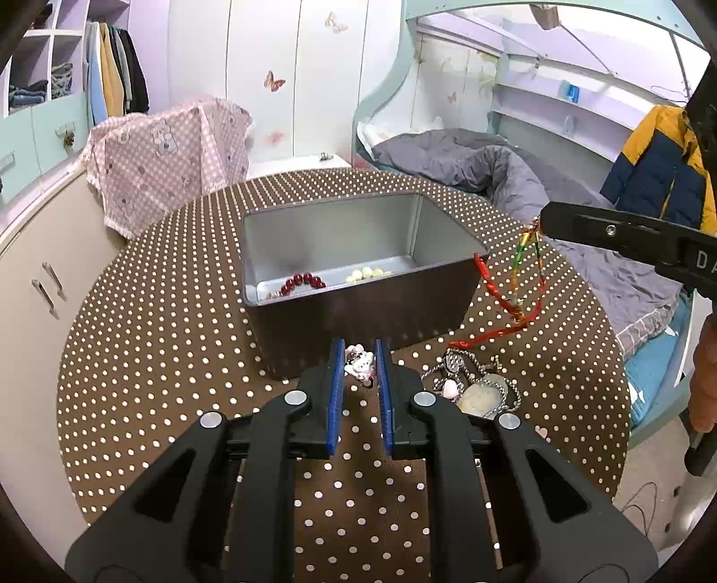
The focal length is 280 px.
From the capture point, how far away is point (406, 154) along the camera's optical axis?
1266 millimetres

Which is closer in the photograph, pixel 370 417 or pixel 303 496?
pixel 303 496

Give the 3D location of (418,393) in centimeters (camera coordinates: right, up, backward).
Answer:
(1.8, -3.6, -8.0)

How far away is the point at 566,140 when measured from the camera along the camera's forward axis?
119.7 cm

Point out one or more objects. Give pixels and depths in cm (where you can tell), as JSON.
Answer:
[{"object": "red bead bracelet", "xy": [303, 279]}, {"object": "grey metal box", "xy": [359, 251], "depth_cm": 23.1}, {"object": "dotted round table", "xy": [147, 341], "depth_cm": 16.1}, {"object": "small pink-and-white charm", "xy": [360, 364], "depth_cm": 11.9}]

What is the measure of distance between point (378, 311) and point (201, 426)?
0.102 meters

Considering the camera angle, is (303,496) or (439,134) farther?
(439,134)

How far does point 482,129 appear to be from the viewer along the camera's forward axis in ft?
5.864

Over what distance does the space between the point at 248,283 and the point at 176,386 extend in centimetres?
9.2

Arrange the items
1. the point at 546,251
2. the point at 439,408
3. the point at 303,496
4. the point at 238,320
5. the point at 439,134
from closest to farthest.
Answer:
the point at 439,408, the point at 303,496, the point at 238,320, the point at 546,251, the point at 439,134

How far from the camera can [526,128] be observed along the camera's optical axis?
1.491m

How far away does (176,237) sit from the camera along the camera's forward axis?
0.883ft

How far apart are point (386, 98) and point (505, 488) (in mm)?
1809

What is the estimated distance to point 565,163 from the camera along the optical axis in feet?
4.170

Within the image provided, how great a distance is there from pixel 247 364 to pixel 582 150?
1867mm

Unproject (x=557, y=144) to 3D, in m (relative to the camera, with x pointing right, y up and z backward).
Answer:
(1.255, 0.850, -1.277)

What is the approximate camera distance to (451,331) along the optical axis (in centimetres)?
19.1

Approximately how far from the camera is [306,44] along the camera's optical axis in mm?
1098
